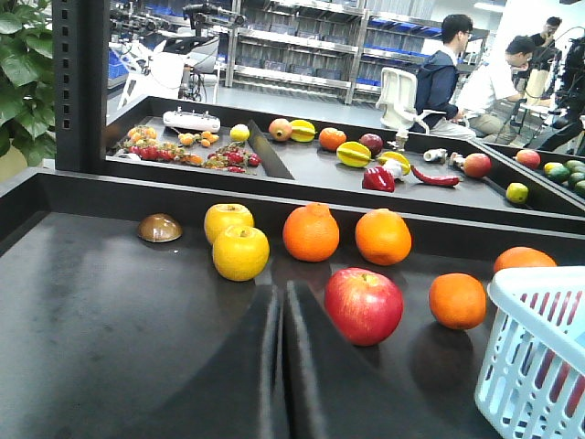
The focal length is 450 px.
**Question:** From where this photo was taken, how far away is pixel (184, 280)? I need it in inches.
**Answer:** About 25.2 in

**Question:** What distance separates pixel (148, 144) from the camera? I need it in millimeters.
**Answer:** About 1163 mm

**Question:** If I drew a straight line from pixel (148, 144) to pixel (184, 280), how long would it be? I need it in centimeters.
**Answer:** About 61.7 cm

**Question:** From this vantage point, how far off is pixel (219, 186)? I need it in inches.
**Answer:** About 35.5 in

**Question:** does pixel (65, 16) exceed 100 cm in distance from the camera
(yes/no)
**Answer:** No

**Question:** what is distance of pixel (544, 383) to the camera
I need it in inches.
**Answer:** About 15.7 in

